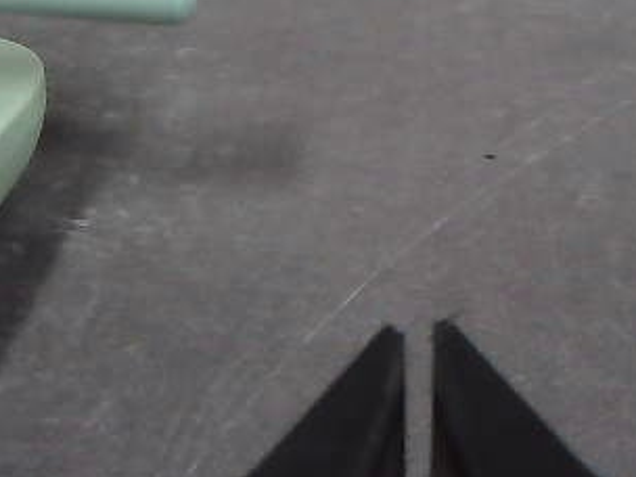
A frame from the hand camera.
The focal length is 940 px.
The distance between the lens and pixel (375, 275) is three hundred seventy-nine millimetres.
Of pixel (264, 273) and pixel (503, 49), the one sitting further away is pixel (503, 49).
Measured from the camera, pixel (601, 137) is four hundred ninety-one millimetres away.
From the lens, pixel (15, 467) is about two hundred ninety-four millimetres away.
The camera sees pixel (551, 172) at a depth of four hundred fifty-five millimetres.
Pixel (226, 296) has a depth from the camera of three hundred sixty-four millimetres.
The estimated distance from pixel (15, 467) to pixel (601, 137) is three hundred thirty-one millimetres.
